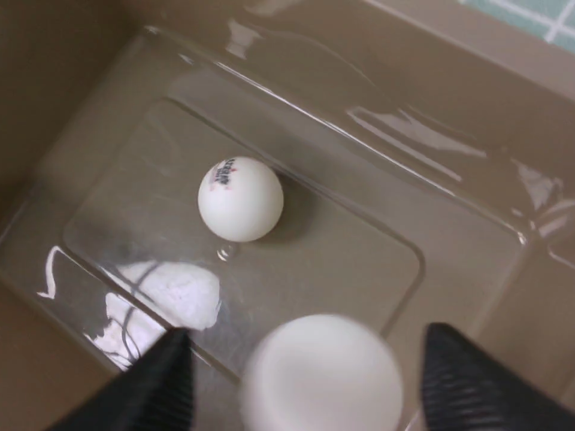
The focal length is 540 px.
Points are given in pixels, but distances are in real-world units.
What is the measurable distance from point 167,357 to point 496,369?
0.190 feet

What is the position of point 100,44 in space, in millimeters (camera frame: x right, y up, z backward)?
(-99, 90, -289)

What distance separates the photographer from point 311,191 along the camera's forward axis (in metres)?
0.281

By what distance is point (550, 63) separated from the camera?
16.6 centimetres

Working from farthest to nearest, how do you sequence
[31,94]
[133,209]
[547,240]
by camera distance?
[133,209]
[31,94]
[547,240]

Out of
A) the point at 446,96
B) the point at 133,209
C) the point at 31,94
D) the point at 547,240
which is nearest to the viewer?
the point at 446,96

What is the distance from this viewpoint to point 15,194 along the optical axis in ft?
0.966

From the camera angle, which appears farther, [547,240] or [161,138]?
[161,138]

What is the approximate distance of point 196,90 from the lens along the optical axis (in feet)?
1.027

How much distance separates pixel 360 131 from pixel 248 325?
0.113 m

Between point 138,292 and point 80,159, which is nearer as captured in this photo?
point 138,292

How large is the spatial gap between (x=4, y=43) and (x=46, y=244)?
0.107m

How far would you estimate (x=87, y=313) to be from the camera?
286 mm

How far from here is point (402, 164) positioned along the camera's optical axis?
0.271 m

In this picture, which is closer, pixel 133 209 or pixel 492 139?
pixel 492 139

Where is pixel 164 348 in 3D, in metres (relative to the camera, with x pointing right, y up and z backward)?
(-0.023, -0.025, -0.103)

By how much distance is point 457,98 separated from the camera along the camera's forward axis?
199mm

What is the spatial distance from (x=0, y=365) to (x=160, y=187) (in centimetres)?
11.8

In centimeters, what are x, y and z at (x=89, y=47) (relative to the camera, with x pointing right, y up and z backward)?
(-10.3, 8.7, -28.6)

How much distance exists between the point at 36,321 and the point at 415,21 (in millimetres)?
226

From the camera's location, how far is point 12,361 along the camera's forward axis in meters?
0.236

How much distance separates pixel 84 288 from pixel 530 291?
221 mm

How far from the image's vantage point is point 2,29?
0.249 meters
